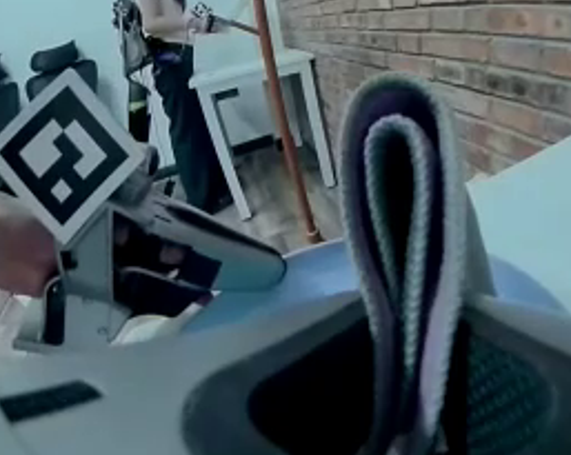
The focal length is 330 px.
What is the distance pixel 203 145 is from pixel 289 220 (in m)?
0.634

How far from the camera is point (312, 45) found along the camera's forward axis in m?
1.492

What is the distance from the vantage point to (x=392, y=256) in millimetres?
88

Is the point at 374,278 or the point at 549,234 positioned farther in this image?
the point at 549,234

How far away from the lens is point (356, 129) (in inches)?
3.78

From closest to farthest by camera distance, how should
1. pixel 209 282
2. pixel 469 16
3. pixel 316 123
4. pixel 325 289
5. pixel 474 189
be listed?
pixel 209 282 → pixel 325 289 → pixel 474 189 → pixel 469 16 → pixel 316 123

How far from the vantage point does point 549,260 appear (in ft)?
0.738

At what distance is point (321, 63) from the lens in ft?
4.759

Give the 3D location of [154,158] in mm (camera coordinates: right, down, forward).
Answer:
(-96, -46, 249)

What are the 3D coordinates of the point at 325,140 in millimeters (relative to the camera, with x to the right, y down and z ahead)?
(203, -460, 1777)

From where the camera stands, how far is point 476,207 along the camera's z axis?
305mm

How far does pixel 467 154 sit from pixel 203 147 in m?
1.515

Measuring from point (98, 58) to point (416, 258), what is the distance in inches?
101.52

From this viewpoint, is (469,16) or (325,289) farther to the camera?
(469,16)

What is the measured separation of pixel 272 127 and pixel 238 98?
1.088 feet

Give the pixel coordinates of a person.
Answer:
(163, 49)

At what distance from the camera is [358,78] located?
1.094 metres

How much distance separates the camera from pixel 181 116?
1773 millimetres
